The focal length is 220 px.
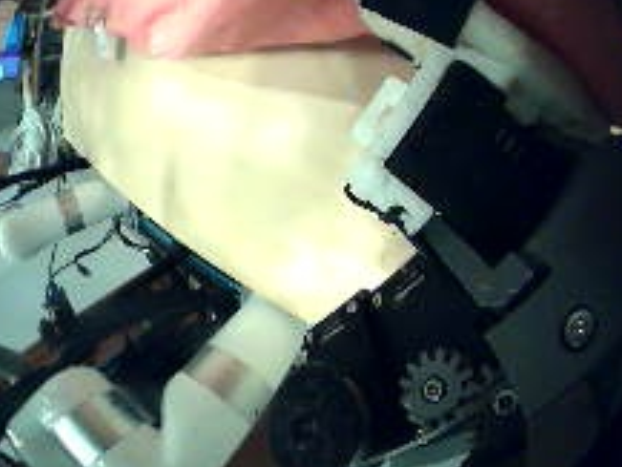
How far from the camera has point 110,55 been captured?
0.564 ft

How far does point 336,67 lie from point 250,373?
28.0 centimetres

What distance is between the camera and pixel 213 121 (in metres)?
0.171

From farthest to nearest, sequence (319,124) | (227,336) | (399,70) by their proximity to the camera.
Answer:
1. (227,336)
2. (319,124)
3. (399,70)

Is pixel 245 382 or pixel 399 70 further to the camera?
pixel 245 382

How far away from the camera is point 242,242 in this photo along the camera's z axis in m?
0.231

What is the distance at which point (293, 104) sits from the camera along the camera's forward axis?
5.55 inches

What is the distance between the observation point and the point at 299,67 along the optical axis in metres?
0.125

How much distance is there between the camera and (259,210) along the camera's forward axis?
0.201 meters

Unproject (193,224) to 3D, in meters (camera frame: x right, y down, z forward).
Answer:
(-0.150, -0.007, 0.254)

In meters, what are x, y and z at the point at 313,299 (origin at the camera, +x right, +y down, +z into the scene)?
(0.004, 0.070, 0.231)

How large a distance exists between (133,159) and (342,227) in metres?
0.323

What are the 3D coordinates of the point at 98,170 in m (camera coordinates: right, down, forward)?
(-0.474, -0.120, 0.330)

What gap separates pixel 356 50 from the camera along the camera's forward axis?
10.8 cm

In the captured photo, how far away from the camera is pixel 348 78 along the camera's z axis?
120 millimetres

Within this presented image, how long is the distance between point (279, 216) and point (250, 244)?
0.056 metres

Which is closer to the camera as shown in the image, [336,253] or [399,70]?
[399,70]

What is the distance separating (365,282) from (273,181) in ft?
0.397

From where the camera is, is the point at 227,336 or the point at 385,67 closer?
the point at 385,67

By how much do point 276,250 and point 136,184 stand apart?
27.0 centimetres

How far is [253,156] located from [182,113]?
104mm

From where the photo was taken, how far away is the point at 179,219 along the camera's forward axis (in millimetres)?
262

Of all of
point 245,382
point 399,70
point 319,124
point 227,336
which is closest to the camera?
point 399,70
